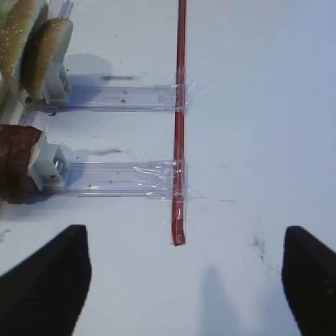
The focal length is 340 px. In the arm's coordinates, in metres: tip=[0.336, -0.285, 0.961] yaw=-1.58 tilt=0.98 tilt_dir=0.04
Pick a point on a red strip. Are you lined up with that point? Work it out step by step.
Red strip: pixel (180, 118)
Spot straight below the gripper: (199, 327)
Offset right in the picture ≈ -0.018 m
Offset up in the picture ≈ 0.209 m
Picture right, in the arm's axes = (cos(yaw), sin(yaw)) = (cos(-1.58), sin(-1.58)) = (-0.009, -1.000)
Picture up, in the arm's axes = (-sin(yaw), cos(yaw)) = (1.000, -0.009)
Move = offset right × picture right + offset up × picture up = -0.018 × (-0.009, -1.000) + 0.209 × (1.000, -0.009) = (0.209, 0.016) m
New position = tip + move = (0.336, -0.285) + (0.209, 0.016) = (0.545, -0.269) m
Length of the move = √(0.209² + 0.016²) = 0.210 m
Lined up (within 0.02 m)? 0.210 ≥ 0.02, so no
